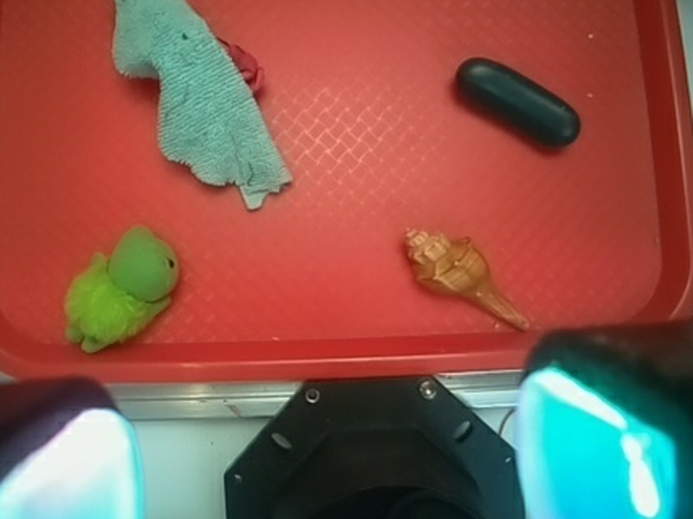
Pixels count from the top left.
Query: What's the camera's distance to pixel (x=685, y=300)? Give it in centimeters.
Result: 29.0 cm
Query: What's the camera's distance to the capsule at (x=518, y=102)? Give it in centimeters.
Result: 28.0 cm
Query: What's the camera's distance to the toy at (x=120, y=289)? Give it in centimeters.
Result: 26.3 cm
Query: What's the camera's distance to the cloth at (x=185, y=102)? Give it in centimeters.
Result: 25.0 cm
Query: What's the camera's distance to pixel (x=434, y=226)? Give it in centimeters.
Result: 29.7 cm
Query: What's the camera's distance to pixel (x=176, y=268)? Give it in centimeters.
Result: 27.6 cm
